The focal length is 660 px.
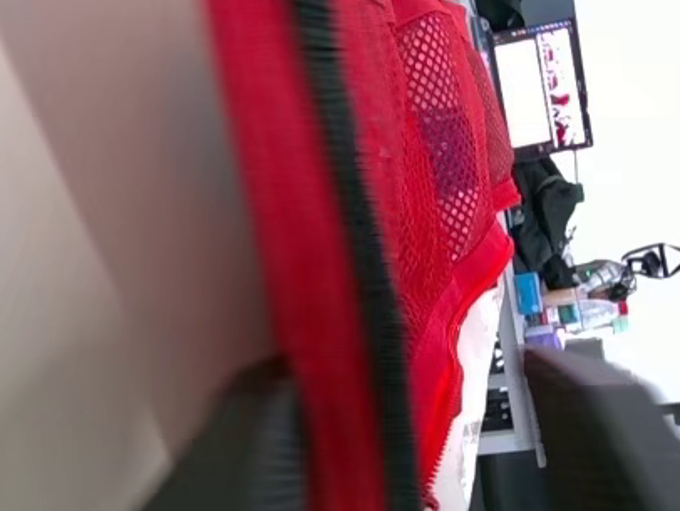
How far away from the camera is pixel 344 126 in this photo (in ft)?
0.274

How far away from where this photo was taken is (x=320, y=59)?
3.26 inches

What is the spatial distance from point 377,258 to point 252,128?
0.073 ft

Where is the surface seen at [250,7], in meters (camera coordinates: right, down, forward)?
(-0.011, -0.029, 0.081)

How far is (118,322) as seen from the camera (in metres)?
0.098

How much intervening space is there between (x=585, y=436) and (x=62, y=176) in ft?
0.257

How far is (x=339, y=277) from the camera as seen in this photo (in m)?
0.081

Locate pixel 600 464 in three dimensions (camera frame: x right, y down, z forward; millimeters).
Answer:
(28, 23, 69)

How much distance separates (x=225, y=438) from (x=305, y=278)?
0.022 m

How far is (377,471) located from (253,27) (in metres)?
0.057

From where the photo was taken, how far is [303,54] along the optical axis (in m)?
0.082

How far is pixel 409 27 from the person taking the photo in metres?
0.180

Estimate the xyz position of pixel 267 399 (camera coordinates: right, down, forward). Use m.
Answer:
(-0.009, 0.017, 0.076)

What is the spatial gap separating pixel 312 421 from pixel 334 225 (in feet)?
0.080

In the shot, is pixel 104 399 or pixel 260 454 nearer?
pixel 260 454

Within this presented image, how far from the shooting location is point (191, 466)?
68 mm

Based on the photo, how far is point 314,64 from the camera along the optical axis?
8.2 cm

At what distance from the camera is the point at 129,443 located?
95 mm
